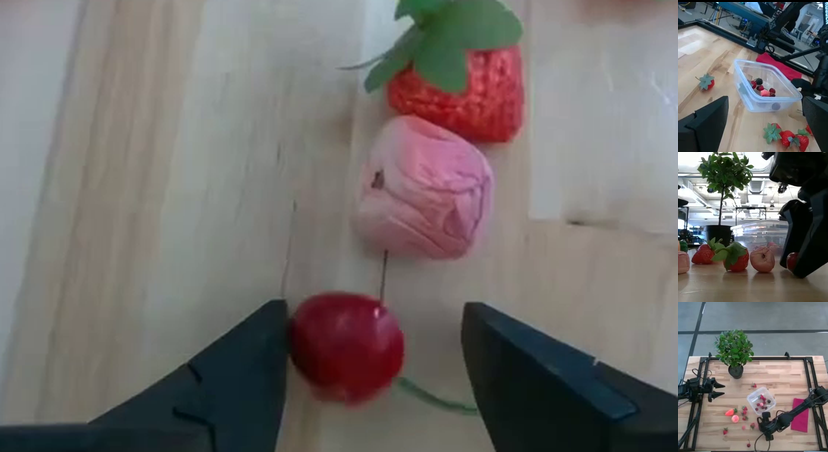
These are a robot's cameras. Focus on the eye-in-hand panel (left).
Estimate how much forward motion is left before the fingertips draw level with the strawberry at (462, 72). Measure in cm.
0.9 centimeters
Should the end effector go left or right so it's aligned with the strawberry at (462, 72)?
right
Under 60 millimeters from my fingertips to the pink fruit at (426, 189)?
yes
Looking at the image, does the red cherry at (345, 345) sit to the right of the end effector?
no
